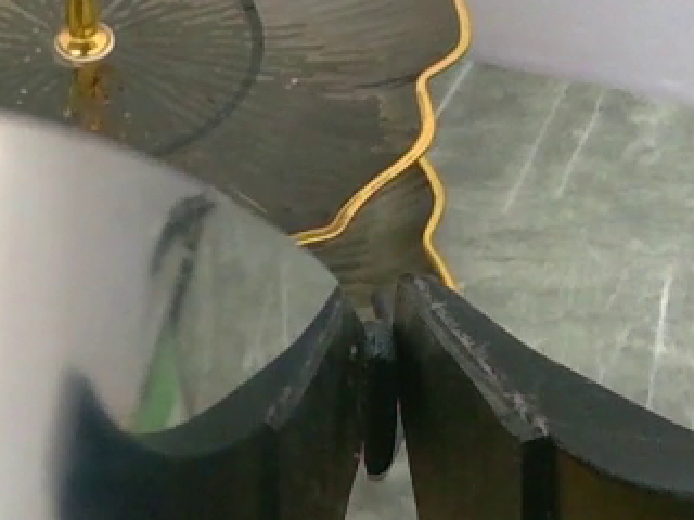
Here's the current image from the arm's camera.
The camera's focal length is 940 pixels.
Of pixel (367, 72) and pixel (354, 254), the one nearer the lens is pixel (367, 72).
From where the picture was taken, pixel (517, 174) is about 16 inches away.
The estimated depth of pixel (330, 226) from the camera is 8 inches.
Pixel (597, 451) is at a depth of 3 inches.
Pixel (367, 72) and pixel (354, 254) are 4 inches apart.
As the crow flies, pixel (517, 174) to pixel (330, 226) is 9 inches.
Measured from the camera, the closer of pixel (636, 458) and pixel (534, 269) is pixel (636, 458).
